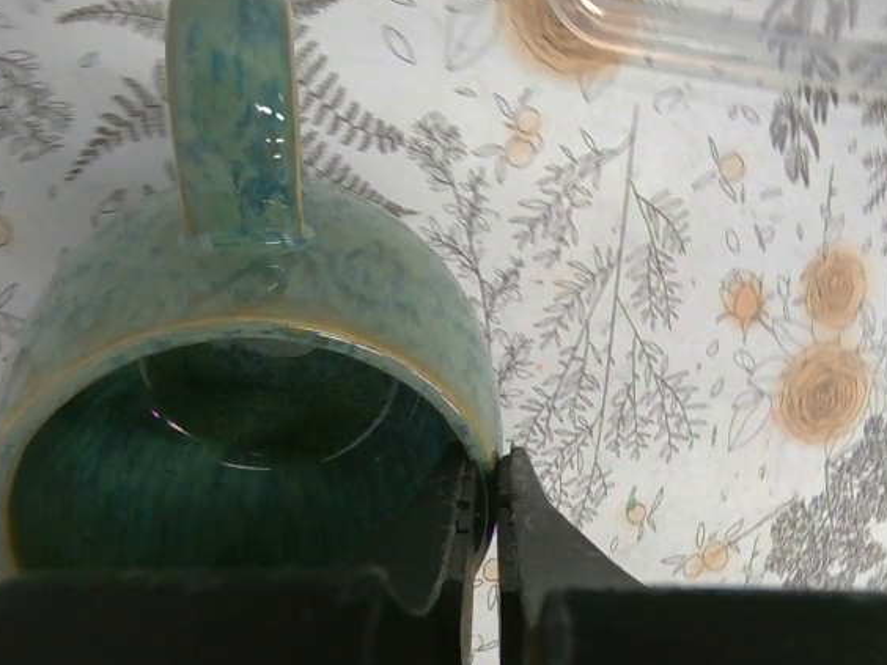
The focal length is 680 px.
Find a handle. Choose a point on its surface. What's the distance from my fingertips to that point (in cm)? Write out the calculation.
Where the fingertips would meet: at (485, 462), depth ≈ 14.9 cm
Handle: at (230, 27), depth ≈ 10.0 cm
Forward = object depth - fingertip depth = 10.0 - 14.9 = -4.9 cm
Right of the fingertips ≈ -3.8 cm
Down from the fingertips ≈ -7.1 cm
Distance = sqrt(forward^2 + right^2 + down^2) = sqrt((-4.9)^2 + (-3.8)^2 + (-7.1)^2) = 9.4 cm
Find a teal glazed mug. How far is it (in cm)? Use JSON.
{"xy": [244, 389], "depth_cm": 16.0}
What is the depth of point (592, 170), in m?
0.229
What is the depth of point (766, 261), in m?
0.249
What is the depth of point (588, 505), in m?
0.257
